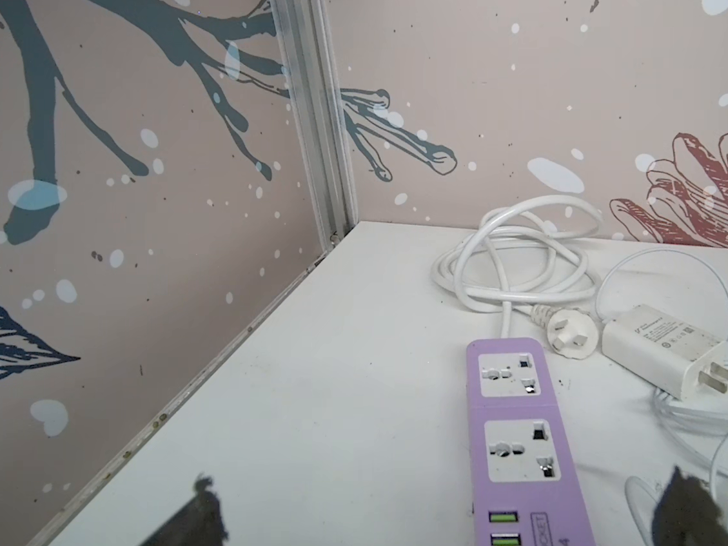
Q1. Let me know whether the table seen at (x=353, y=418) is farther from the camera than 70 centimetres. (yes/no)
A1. No

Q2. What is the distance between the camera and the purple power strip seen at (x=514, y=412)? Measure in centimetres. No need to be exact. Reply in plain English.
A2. Around 23 centimetres.

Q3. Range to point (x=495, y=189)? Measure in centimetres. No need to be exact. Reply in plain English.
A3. It's roughly 49 centimetres from the lens.

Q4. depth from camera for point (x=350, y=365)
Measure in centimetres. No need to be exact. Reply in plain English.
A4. That's 33 centimetres.

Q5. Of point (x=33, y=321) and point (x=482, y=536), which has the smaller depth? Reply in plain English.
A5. That's point (x=482, y=536).

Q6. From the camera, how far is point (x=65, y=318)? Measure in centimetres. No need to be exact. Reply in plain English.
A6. 33 centimetres, roughly.

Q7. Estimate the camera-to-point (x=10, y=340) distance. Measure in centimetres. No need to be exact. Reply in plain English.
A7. Around 30 centimetres.

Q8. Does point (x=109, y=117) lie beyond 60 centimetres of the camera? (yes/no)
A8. No

